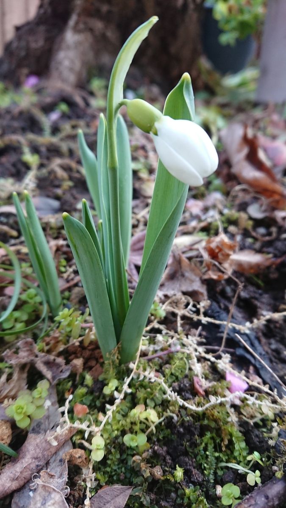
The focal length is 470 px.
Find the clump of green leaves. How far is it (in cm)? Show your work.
Pixel: (29, 404)
Edge pixels: (15, 421), (48, 383)
Size in the image = sqrt((48 - 15)^2 + (421 - 383)^2) = 50 px
Actual size ≈ 2.1 cm
Distance from the camera = focal length * actual size / size in the image = 470 * 2.1 / 50 = 19.7 cm
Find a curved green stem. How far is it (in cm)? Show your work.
Pixel: (114, 210)
Edge pixels: (110, 78), (123, 324)
Size in the image = sqrt((123 - 110)^2 + (324 - 78)^2) = 246 px
Actual size ≈ 9.7 cm
Distance from the camera = focal length * actual size / size in the image = 470 * 9.7 / 246 = 18.5 cm
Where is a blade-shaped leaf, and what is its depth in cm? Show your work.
Pixel: (159, 230)
Edge pixels: (128, 360), (187, 74)
Size in the image = sqrt((187 - 128)^2 + (360 - 74)^2) = 292 px
Actual size ≈ 11.4 cm
Distance from the camera = focal length * actual size / size in the image = 470 * 11.4 / 292 = 18.3 cm
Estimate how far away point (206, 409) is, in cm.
20.6
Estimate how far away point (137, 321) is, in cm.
19.8
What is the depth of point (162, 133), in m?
0.151
